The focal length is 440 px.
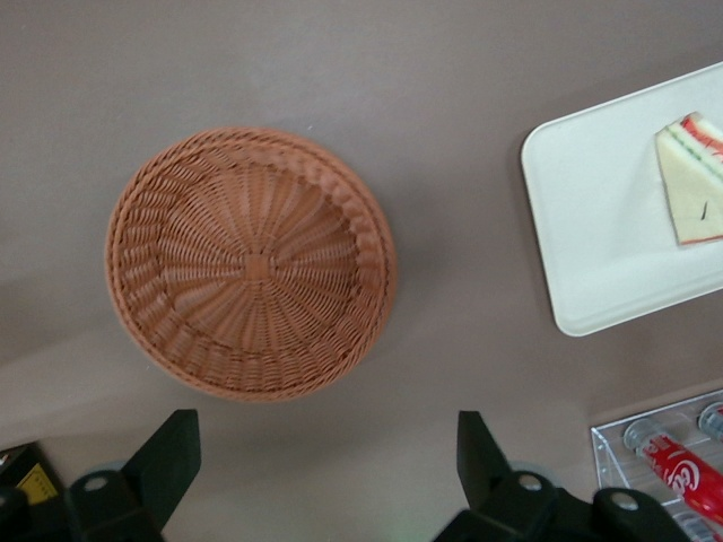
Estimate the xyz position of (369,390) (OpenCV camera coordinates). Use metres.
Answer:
(0.007, 0.145, 0.560)

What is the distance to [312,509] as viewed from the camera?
24.04 inches

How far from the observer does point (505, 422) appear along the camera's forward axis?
59.2 cm

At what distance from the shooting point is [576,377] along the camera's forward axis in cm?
57.9

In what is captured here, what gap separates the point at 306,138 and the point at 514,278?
0.29m

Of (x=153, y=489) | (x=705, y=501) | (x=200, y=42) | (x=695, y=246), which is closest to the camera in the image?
(x=153, y=489)

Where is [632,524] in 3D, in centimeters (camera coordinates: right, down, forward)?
(5.4, 5.0, 8.8)

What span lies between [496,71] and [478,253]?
19.7cm

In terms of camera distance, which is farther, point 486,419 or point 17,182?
point 486,419

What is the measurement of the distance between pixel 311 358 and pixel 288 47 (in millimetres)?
332

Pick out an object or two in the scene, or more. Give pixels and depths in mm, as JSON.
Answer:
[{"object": "basket", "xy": [251, 265], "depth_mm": 485}, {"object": "tray", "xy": [588, 216], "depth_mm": 512}, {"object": "sandwich", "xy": [691, 182], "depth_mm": 471}]

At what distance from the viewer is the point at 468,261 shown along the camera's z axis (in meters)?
0.52

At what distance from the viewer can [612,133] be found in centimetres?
48.6

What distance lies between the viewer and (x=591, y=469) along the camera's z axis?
62.6 centimetres

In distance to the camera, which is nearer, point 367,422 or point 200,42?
point 200,42

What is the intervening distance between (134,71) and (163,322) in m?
0.26

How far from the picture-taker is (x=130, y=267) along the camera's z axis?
449 millimetres

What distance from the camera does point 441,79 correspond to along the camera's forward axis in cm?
45.7
